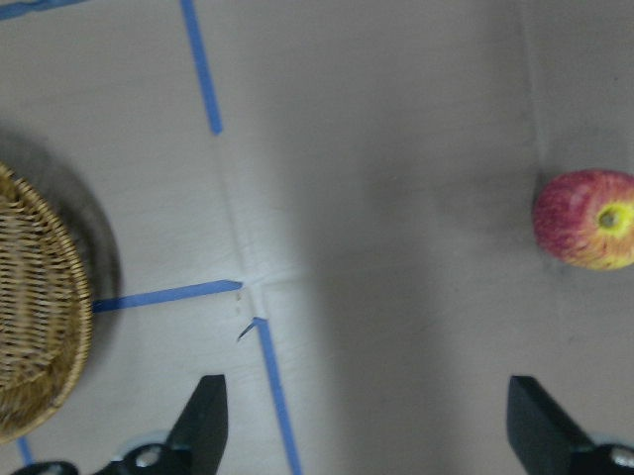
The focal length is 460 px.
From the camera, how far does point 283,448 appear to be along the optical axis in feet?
1.28

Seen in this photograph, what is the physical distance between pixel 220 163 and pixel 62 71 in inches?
5.46

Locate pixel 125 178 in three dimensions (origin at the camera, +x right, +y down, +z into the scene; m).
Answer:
(-0.153, -0.048, 0.361)

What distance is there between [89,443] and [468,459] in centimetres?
32.4

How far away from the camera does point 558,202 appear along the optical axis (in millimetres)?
304

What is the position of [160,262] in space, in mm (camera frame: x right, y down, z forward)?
(-128, 19, 370)

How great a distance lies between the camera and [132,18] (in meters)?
0.34

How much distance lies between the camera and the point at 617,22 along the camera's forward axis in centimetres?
33.1

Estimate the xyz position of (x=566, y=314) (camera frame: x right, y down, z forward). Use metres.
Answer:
(0.195, 0.060, 0.364)

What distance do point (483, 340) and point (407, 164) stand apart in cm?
15.4

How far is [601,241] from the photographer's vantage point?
0.29 metres

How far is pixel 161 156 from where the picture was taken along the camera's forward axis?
14.08 inches

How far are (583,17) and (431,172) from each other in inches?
6.08

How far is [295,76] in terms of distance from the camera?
34.5cm

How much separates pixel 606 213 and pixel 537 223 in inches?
1.78

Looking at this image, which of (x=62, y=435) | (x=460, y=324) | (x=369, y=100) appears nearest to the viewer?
(x=369, y=100)

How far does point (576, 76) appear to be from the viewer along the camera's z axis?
1.109ft

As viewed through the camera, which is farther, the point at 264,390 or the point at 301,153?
the point at 264,390

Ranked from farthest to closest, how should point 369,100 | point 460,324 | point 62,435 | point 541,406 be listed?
point 62,435 → point 460,324 → point 369,100 → point 541,406

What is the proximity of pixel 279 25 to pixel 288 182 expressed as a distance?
0.12m

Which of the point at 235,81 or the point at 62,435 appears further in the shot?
the point at 62,435

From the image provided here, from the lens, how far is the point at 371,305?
1.209ft
